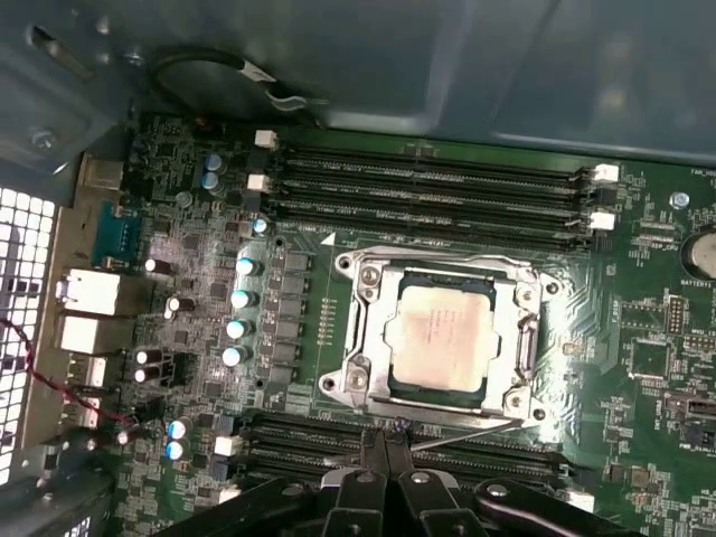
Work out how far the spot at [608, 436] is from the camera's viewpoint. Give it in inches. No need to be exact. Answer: It's about 8 in away.
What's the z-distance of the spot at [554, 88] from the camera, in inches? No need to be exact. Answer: Around 6 in.
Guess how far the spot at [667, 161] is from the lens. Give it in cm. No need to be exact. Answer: 20 cm or so.
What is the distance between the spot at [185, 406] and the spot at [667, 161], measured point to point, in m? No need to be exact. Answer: Around 0.25 m, point to point.
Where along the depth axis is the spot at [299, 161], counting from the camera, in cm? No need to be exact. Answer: 21 cm.
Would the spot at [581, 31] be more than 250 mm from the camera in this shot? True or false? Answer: false
